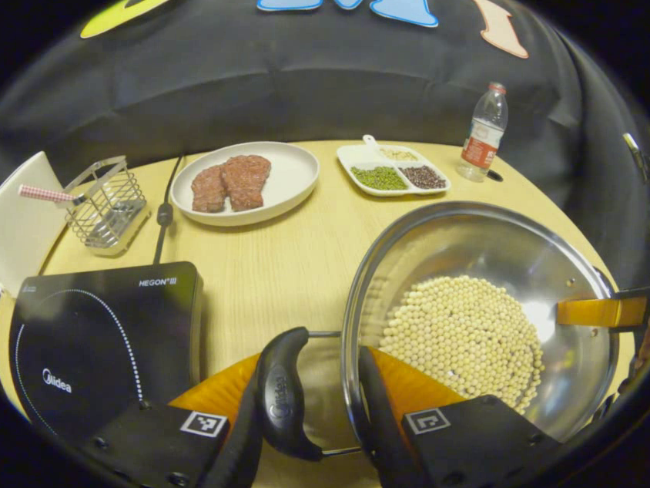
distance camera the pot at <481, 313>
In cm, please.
About 19.0 centimeters
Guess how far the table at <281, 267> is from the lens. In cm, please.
About 24.2 centimeters
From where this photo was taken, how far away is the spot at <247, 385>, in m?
About 0.097 meters
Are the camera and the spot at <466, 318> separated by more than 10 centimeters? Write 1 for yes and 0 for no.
1
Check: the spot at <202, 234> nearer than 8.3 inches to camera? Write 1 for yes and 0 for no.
0
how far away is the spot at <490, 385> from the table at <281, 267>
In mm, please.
About 236 millimeters
